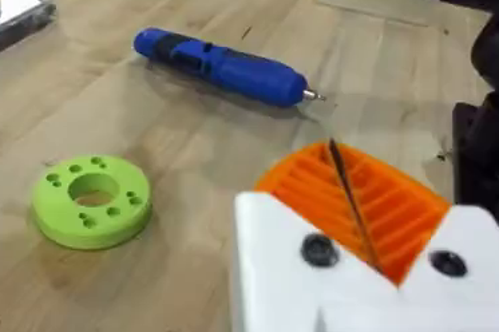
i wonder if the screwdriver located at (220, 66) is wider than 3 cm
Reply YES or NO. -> YES.
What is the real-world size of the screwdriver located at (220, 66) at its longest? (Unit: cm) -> 22.6 cm.
